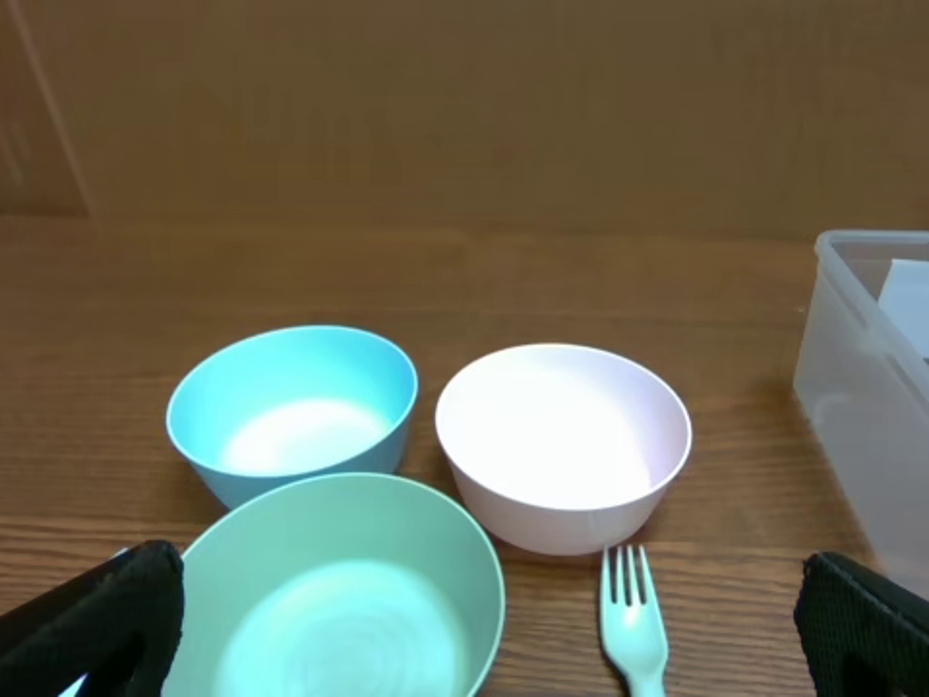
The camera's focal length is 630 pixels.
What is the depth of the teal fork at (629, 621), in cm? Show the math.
Real span ~ 2.4 cm
Edge pixels: (603, 624), (662, 619)
Span in pixels = sqrt((662 - 603)**2 + (624 - 619)**2) = 59 px
Distance from the camera = focal length * real span / span in pixels = 630 * 2.4 / 59 = 25.6 cm
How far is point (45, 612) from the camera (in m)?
0.069
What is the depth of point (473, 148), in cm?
55.7
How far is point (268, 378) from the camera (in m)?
0.355
